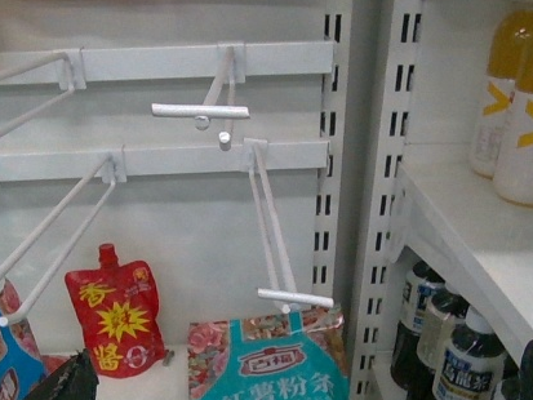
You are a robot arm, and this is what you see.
[request] In a mirrored copy of the camera image, which side of the dark cola bottle @ (x=471, y=363) would the red pouch appear on: left or right?
[reply] Right
[request] If the red pouch were nudged slightly to the left from the camera's view, would the red pouch and the dark cola bottle @ (x=471, y=363) end up closer together or further apart?
[reply] Further apart
